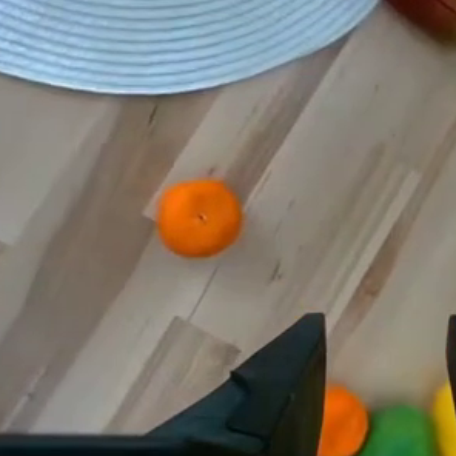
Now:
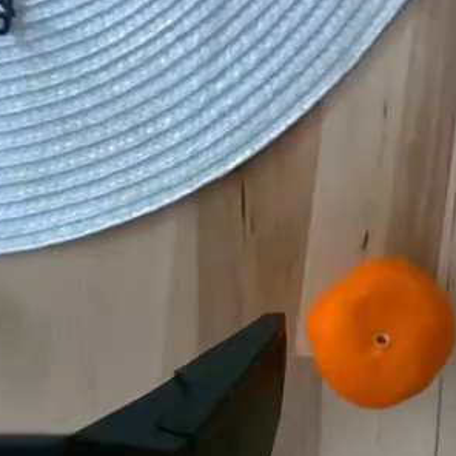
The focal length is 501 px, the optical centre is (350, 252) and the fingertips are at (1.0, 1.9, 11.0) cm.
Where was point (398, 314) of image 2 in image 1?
[217, 210]
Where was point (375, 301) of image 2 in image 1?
[208, 198]
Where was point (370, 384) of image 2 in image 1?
[183, 238]
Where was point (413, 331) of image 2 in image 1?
[220, 222]
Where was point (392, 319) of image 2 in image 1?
[212, 210]
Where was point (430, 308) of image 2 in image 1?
[234, 215]
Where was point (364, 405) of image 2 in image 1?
[173, 250]
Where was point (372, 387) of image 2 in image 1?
[183, 240]
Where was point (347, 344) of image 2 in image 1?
[182, 211]
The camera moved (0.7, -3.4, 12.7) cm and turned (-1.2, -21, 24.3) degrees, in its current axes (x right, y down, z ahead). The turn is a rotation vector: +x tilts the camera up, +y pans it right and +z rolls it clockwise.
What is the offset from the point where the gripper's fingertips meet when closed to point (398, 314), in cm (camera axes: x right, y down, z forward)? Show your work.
In image 1: (217, 210)
Lens distortion: small
Without the rotation = (217, 210) rotated by (1.2, 21, -24.3) degrees = (391, 220)
Shift in y = 220 - 314 = -94 px
Pixels from centre = 220 - 252 = -32 px
Depth = (focal length * move down - pixels from centre * move ahead) / shift = (501 * (-3.4) - (-32) * 12.7) / (-94) = (-1703.4 - (-406.4)) / (-94) = -1297 / (-94) = 13.8 cm
Right of the camera = (x - centre x) * depth / focal length = (398 - 350) * 13.8 / 501 = 1.3 cm
Down from the camera = (y - centre y) * depth / focal length = (314 - 252) * 13.8 / 501 = 1.7 cm
From the fingertips = (right, down, depth) - fingertips = (1.3, 1.7, 13.8) - (1.0, 1.9, 11.0) = (0.3, -0.2, 2.8) cm
Would the fingertips close on that exact spot? no
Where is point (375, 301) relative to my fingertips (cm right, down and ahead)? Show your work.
In image 1: (208, 198)
Lens distortion: small
Without the rotation = (208, 198) rotated by (1.2, 21, -24.3) degrees = (379, 213)
Shift in y = 213 - 301 = -88 px
Pixels from centre = 213 - 252 = -39 px
Depth = (focal length * move down - pixels from centre * move ahead) / shift = (501 * (-3.4) - (-39) * 12.7) / (-88) = (-1703.4 - (-495.3)) / (-88) = -1208.1 / (-88) = 13.7 cm
Right of the camera = (x - centre x) * depth / focal length = (375 - 350) * 13.7 / 501 = 0.7 cm
Down from the camera = (y - centre y) * depth / focal length = (301 - 252) * 13.7 / 501 = 1.3 cm
From the fingertips = (right, down, depth) - fingertips = (0.7, 1.3, 13.7) - (1.0, 1.9, 11.0) = (-0.3, -0.6, 2.7) cm
Would the fingertips close on that exact spot? no
